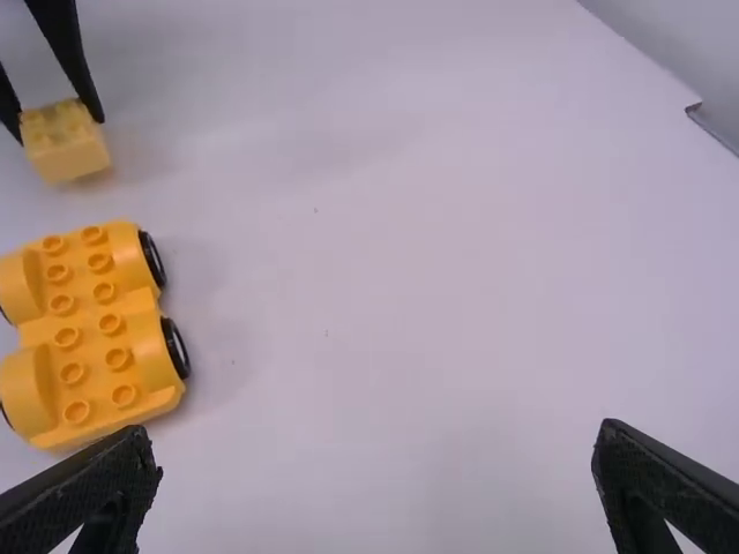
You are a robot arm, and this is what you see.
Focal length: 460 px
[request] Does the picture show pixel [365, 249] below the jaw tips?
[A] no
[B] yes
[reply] A
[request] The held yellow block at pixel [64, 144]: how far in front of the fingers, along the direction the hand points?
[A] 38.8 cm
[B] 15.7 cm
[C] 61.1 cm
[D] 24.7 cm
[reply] B
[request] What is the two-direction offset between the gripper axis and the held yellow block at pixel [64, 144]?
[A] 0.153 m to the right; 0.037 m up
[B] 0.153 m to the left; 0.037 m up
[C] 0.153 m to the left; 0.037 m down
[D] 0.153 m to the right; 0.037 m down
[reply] B
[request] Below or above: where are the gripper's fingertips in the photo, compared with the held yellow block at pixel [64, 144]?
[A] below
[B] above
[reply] A
